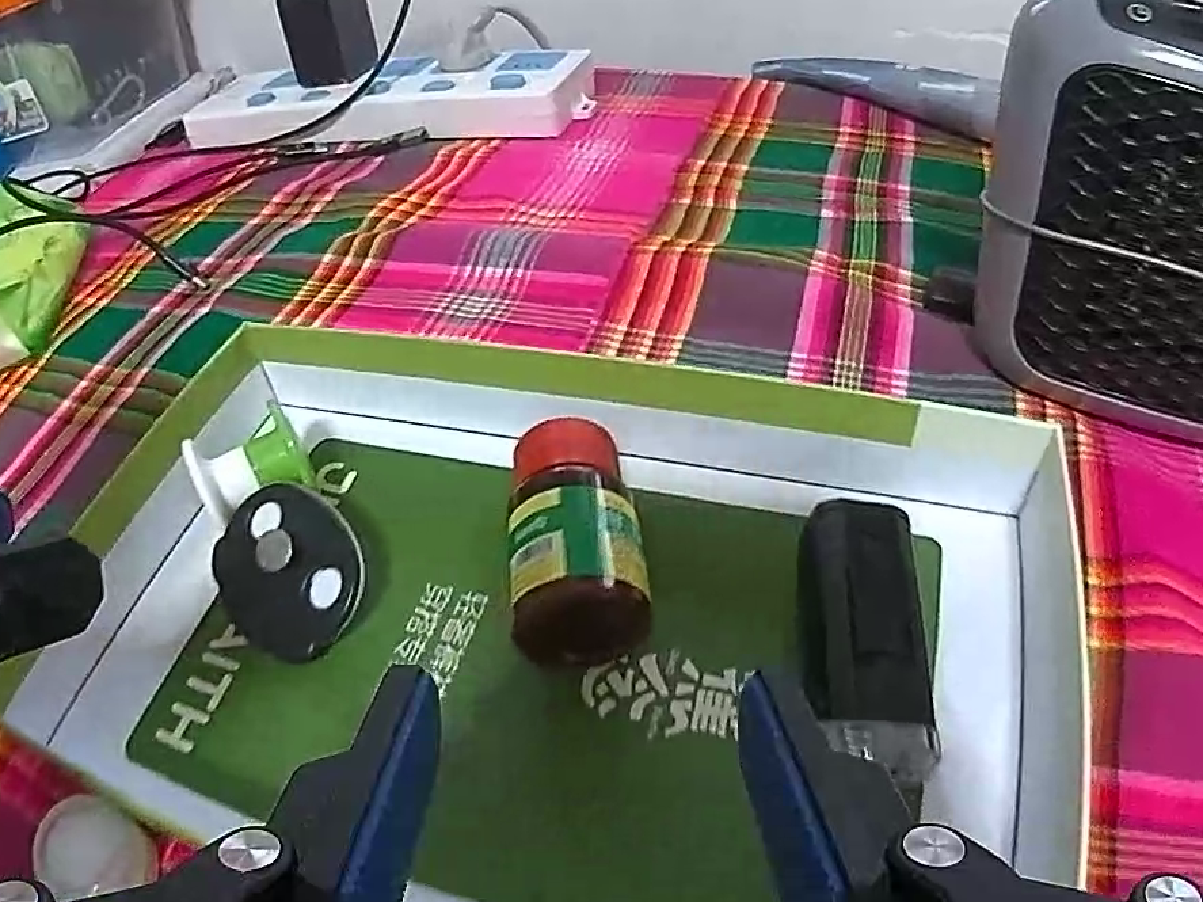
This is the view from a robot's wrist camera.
Question: Knock the grey fan heater into the brown jar: which way does the brown jar go on camera, right or left?
Answer: left

Question: If a divider is placed between the brown jar and the grey fan heater, on which side of it in the image does the brown jar end up, left or right?
Answer: left

Question: With equal real widths, which would appear narrower in the image: the white power strip or the brown jar?
Answer: the white power strip

Question: After mirroring the image top-to-bottom, which would appear higher, the brown jar or the grey fan heater?
Answer: the brown jar

